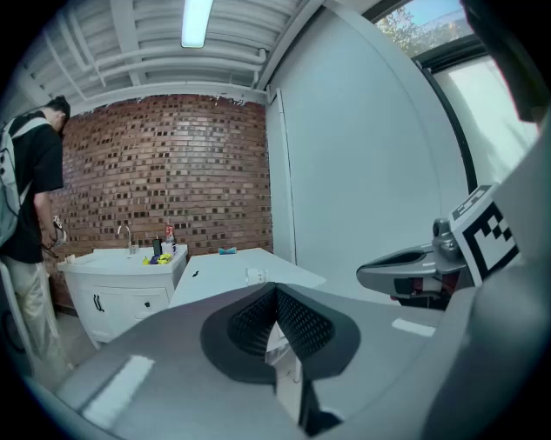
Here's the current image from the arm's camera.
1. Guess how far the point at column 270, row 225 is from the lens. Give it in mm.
About 1372 mm.
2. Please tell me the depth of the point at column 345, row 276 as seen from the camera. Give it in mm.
631 mm.
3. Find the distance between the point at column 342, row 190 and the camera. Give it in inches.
It's about 24.7 in away.
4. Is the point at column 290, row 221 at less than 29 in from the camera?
no
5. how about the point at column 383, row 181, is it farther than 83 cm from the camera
no
